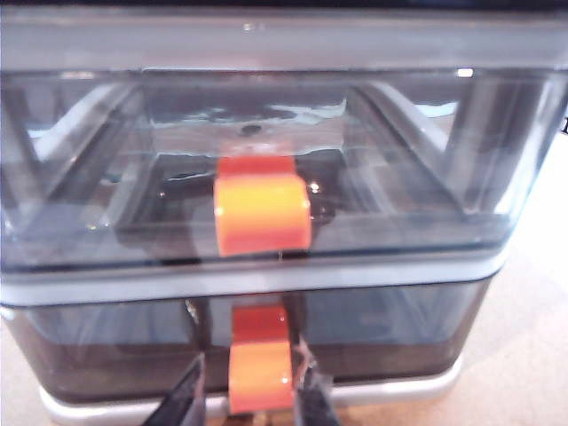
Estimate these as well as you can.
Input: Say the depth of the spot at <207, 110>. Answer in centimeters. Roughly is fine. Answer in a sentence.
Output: The spot at <207, 110> sits about 8 centimetres away.
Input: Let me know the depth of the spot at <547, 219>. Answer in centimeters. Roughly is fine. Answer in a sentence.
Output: I'd estimate 38 centimetres.
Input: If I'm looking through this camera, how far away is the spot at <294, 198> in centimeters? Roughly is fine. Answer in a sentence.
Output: It's about 8 centimetres away.
